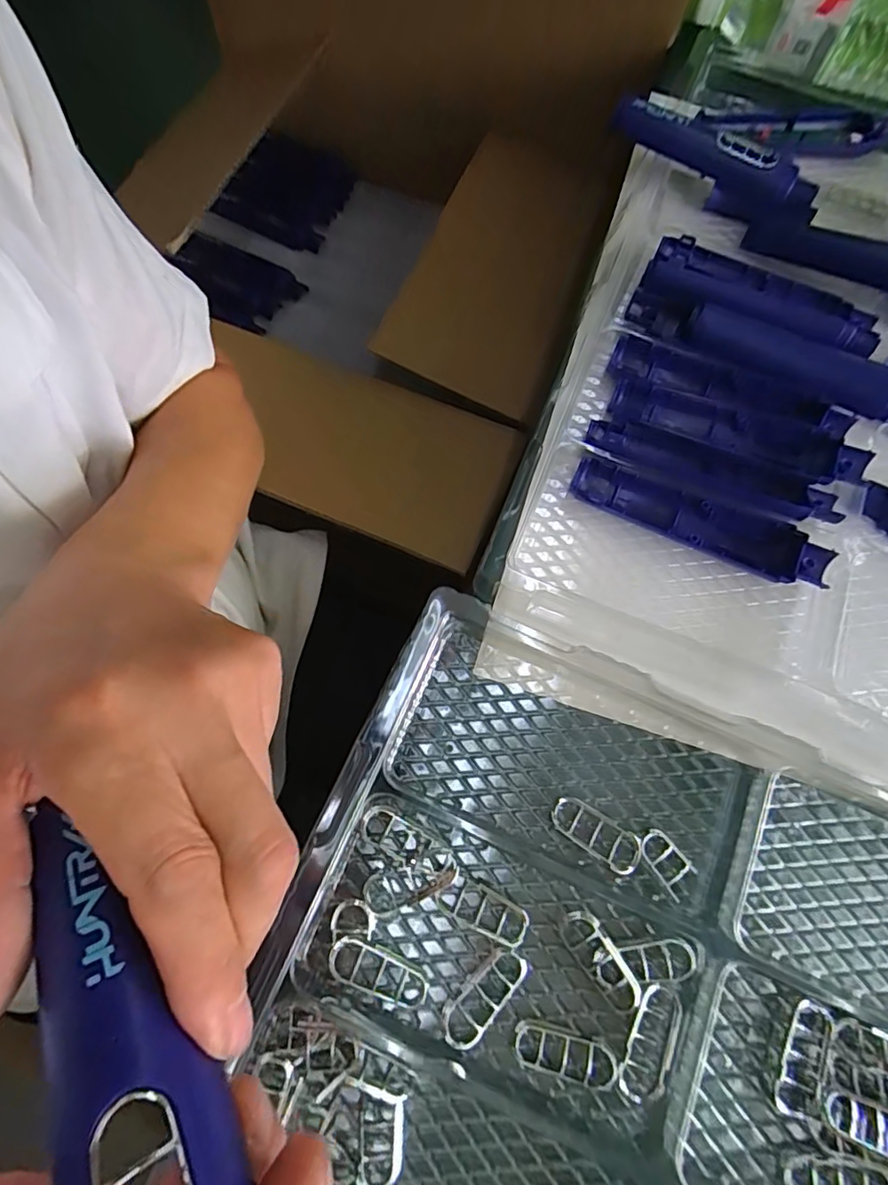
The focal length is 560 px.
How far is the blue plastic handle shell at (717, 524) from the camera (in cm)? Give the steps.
Edges: (575, 471), (826, 571)
Physical span ≈ 17.9 cm
Span in pixels = √((826 - 575)² + (571 - 471)²) = 270 px
Distance = focal length × physical span / span in pixels = 560 × 17.9 / 270 = 37.1 cm
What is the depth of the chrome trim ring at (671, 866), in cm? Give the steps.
Edges: (645, 831), (688, 895)
Physical span ≈ 4.3 cm
Span in pixels = √((688 - 645)² + (895 - 831)²) = 77 px
Distance = focal length × physical span / span in pixels = 560 × 4.3 / 77 = 31.3 cm
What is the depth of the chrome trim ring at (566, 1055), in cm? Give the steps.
Edges: (514, 1037), (618, 1071)
Physical span ≈ 5.5 cm
Span in pixels = √((618 - 514)² + (1071 - 1037)²) = 109 px
Distance = focal length × physical span / span in pixels = 560 × 5.5 / 109 = 28.3 cm
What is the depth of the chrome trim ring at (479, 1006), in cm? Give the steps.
Edges: (516, 952), (447, 1045)
Physical span ≈ 6.0 cm
Span in pixels = √((516 - 447)² + (1045 - 952)²) = 116 px
Distance = focal length × physical span / span in pixels = 560 × 6.0 / 116 = 29.0 cm
